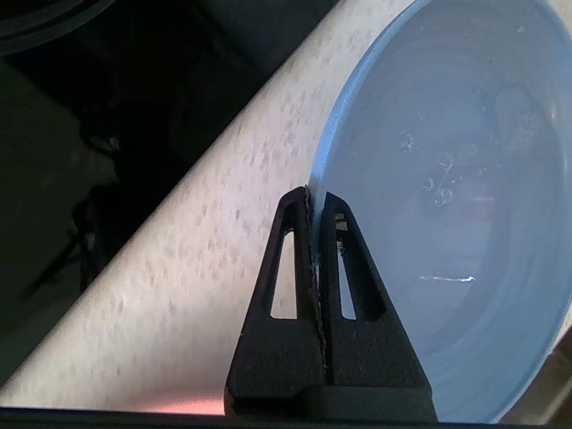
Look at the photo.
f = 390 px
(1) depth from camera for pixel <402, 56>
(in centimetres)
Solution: That's 15.3 centimetres.
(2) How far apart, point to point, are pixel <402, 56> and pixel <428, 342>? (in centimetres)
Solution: That's roughly 13.8 centimetres.
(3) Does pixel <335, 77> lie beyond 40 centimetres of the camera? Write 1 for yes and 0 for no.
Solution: 0
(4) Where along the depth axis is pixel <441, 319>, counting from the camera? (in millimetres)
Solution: About 205 millimetres.
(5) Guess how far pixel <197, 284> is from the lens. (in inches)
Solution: Close to 7.2 inches.
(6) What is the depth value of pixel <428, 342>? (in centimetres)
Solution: Maybe 20.0 centimetres.
